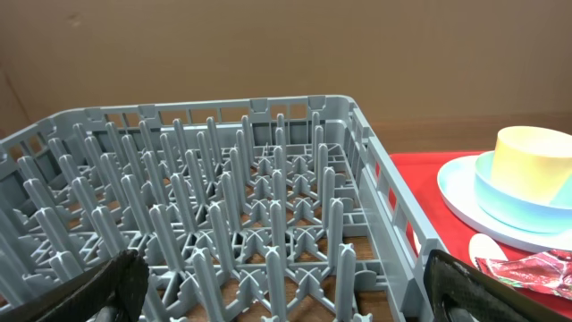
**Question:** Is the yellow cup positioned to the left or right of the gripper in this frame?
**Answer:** I'd say right.

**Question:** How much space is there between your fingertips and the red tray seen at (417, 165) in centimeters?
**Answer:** I estimate 41.4 centimeters.

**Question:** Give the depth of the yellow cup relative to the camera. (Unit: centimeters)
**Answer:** Roughly 30.4 centimeters from the viewpoint.

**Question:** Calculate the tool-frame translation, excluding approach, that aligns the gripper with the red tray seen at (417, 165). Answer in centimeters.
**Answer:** The gripper should go 20.4 centimeters to the right and 13.4 centimeters down.

